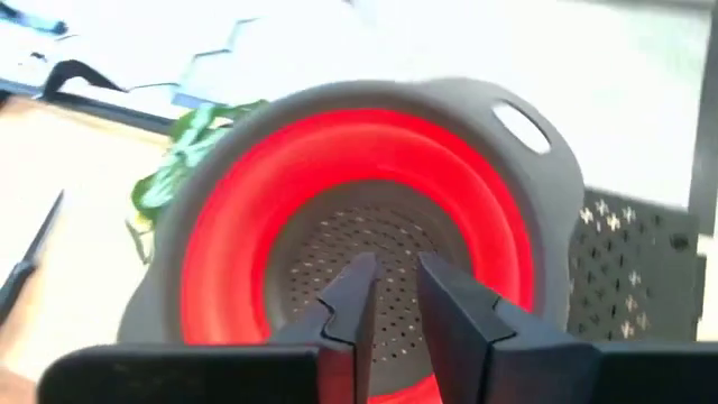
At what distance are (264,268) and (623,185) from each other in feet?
1.239

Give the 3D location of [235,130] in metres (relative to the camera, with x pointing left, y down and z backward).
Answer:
(0.076, -0.041, -0.208)

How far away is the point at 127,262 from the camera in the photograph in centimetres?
43.6

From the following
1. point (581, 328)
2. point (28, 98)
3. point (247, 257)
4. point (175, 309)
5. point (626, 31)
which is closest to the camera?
point (175, 309)

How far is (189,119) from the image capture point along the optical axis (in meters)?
0.336

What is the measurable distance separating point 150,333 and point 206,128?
7.37 inches

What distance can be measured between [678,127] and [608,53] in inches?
4.79

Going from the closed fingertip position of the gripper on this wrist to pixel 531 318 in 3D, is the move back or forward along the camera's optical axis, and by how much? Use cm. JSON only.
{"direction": "back", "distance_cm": 4.4}

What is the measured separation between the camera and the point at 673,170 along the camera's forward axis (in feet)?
1.256

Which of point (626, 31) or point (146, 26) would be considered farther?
point (146, 26)

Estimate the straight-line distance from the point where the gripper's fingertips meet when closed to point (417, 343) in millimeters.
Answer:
107

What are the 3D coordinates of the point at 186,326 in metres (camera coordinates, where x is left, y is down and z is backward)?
(0.091, 0.062, -0.182)

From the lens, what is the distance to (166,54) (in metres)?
0.568

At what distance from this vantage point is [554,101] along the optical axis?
434mm

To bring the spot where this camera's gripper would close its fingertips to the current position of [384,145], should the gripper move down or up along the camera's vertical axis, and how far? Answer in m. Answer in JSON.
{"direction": "up", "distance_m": 0.050}

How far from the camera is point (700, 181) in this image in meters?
0.373

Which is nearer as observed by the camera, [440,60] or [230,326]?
[230,326]

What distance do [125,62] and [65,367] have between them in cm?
69.3

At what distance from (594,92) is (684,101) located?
3.77 inches

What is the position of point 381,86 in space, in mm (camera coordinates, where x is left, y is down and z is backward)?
(-8, -62, -193)

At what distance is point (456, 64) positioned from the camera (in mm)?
475

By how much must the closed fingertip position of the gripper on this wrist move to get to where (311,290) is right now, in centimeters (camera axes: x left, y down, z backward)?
(4.5, 3.6, -11.7)

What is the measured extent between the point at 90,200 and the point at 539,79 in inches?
23.59

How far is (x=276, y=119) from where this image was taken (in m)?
0.206

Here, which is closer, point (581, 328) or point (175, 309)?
point (175, 309)

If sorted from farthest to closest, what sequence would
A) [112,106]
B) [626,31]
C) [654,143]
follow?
[112,106] → [626,31] → [654,143]

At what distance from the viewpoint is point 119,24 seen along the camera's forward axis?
60.9 cm
